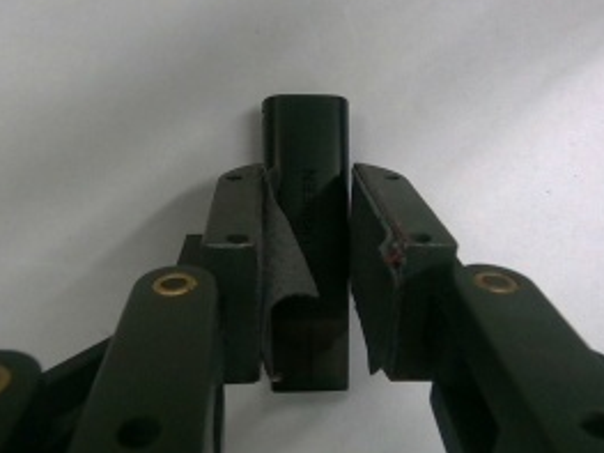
Question: What's the camera's distance to the small black rectangular block located at (308, 150)?
Answer: 100mm.

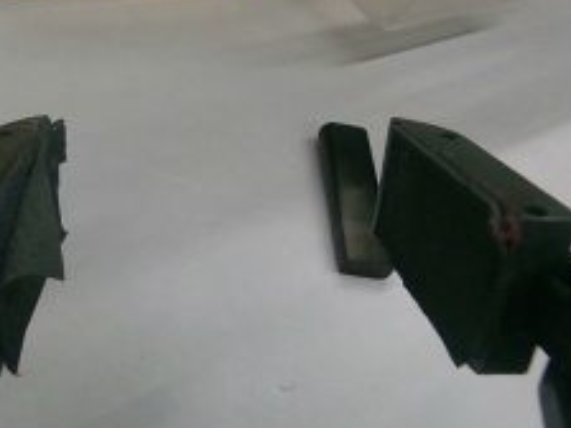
Question: What's the camera's distance to the bar located at (350, 197)?
Answer: 191mm.

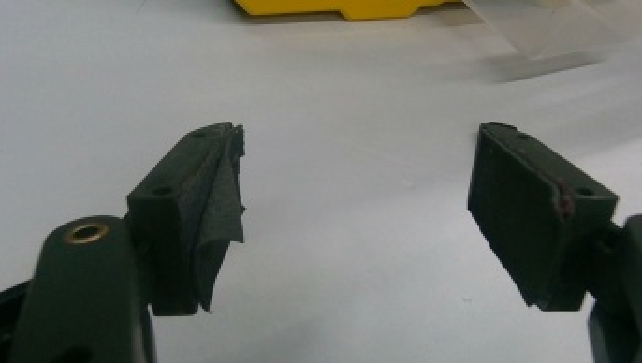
Question: What's the camera's distance to pixel (169, 156)?
Answer: 91mm.

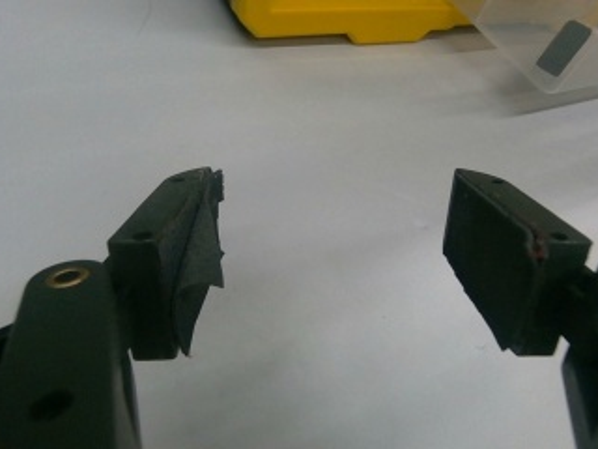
Question: What's the camera's distance to pixel (370, 40)?
Answer: 258mm.

